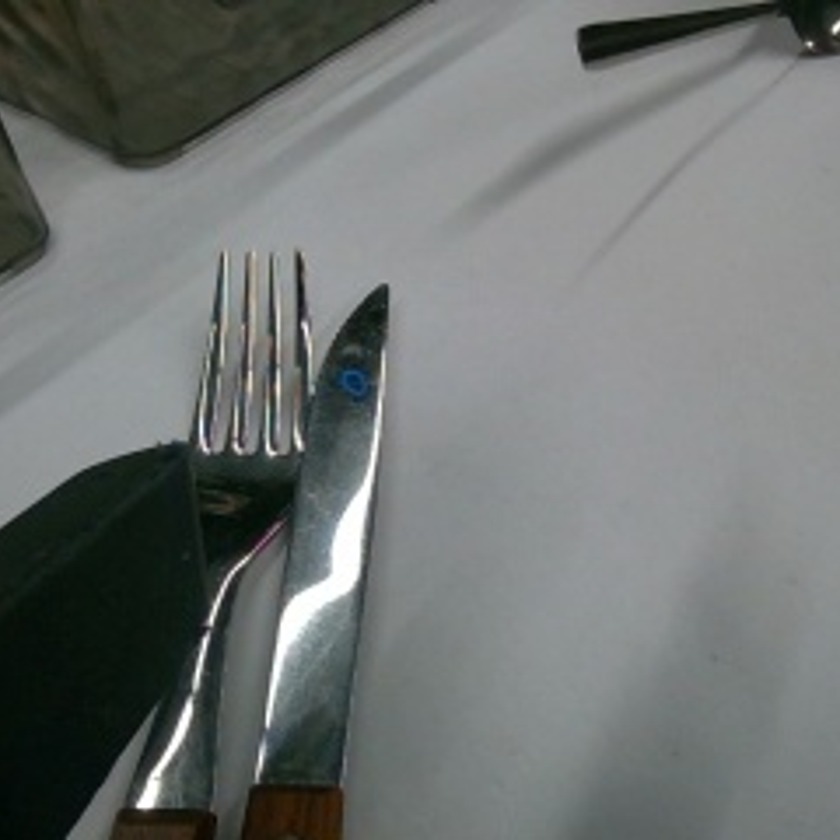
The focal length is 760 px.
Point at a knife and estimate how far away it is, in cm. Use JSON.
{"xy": [295, 799], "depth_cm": 10.8}
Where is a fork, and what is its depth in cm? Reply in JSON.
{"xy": [243, 446], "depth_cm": 15.1}
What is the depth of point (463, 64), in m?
0.251
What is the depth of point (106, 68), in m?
0.182
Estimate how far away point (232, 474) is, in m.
0.145
